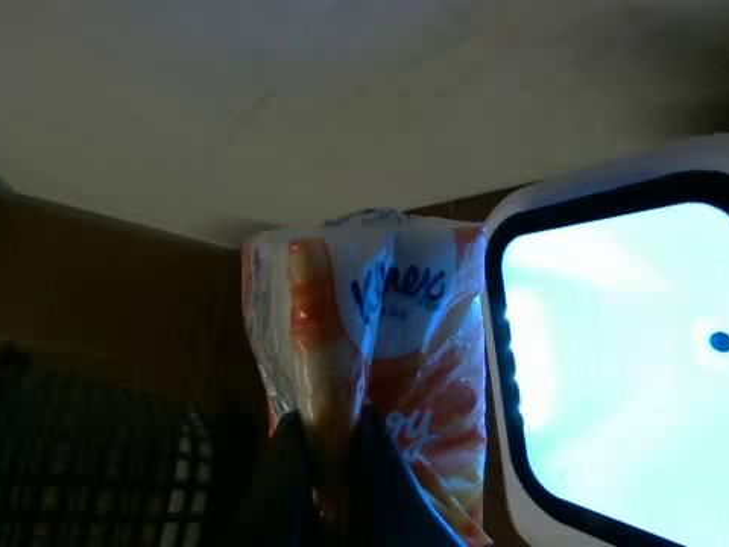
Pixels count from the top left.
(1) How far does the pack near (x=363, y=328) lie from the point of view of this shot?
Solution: 3.5 in.
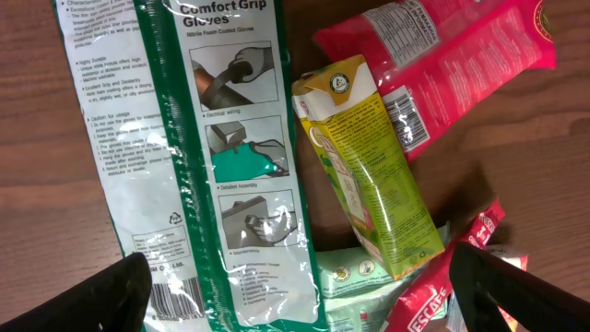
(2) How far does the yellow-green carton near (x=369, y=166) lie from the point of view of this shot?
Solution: 6.6 in.
